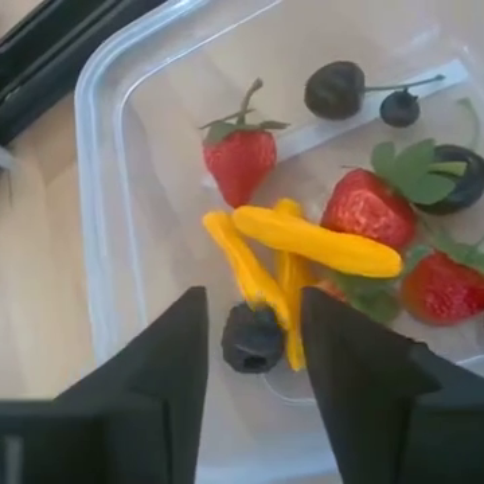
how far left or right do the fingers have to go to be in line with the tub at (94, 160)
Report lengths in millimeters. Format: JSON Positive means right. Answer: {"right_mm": -53}
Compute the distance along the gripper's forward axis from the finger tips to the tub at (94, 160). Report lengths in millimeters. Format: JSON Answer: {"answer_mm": 61}
